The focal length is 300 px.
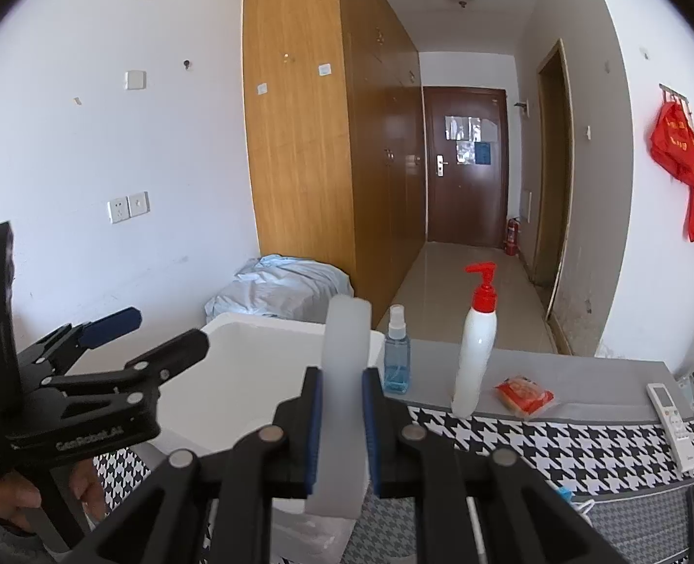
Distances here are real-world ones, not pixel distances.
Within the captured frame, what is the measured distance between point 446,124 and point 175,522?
152.34 inches

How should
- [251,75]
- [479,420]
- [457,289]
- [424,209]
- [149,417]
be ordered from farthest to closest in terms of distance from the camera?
1. [424,209]
2. [457,289]
3. [251,75]
4. [479,420]
5. [149,417]

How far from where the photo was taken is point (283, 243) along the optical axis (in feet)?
5.25

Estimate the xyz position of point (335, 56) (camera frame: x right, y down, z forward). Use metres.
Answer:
(-0.047, -1.050, 1.097)

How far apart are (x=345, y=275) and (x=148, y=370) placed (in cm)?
136.1

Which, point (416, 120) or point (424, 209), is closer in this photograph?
point (416, 120)

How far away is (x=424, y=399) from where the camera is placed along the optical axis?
0.38 m

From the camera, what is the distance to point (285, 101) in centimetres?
127.0

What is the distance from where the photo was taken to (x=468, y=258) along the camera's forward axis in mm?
3117

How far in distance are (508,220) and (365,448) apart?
3.82 m

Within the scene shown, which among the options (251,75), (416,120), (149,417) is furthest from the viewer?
(416,120)

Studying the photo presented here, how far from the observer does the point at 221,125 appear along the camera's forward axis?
123.8cm

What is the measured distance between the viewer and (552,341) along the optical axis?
5.273ft

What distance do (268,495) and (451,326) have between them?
2.00m

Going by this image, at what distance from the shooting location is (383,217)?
183.9cm

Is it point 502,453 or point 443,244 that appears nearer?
point 502,453

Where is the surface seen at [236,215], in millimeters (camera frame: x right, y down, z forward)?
(-572, -349, 1456)

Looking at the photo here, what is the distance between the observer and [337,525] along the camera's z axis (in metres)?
0.15

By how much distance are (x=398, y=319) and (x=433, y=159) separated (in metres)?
3.52

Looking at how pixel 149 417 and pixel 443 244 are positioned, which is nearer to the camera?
pixel 149 417

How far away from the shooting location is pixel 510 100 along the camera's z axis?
2.69 m

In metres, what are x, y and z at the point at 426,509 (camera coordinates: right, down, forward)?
(0.017, 0.047, 0.047)

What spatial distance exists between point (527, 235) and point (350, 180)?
2.33 m
